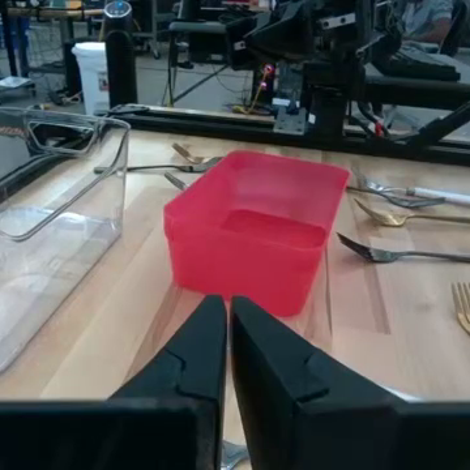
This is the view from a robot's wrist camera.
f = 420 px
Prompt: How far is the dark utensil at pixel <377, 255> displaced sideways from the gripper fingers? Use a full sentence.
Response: The horizontal offset in the image from the tool tip to the dark utensil at pixel <377, 255> is 0.172 meters right.

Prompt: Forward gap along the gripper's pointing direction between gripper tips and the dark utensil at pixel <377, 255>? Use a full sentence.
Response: The along-axis distance from the fingertips to the dark utensil at pixel <377, 255> works out to 0.283 meters.

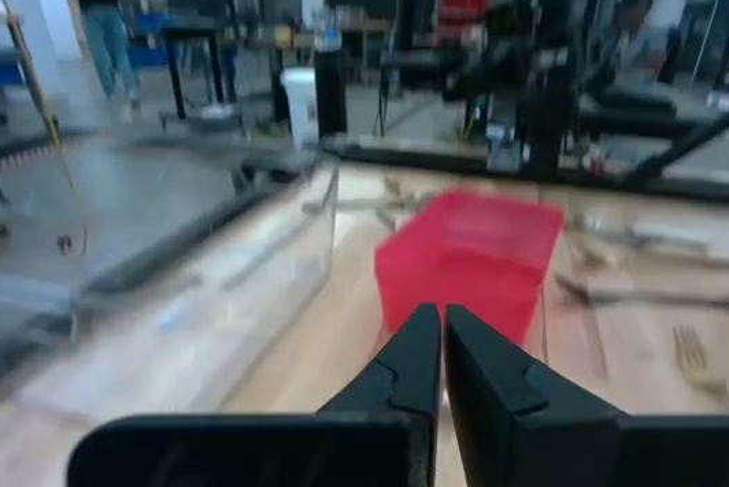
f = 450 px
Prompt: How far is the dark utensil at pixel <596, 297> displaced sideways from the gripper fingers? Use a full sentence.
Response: The horizontal offset in the image from the tool tip to the dark utensil at pixel <596, 297> is 0.172 meters right.

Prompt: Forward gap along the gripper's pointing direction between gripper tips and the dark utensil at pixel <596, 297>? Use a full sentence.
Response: The along-axis distance from the fingertips to the dark utensil at pixel <596, 297> works out to 0.278 meters.

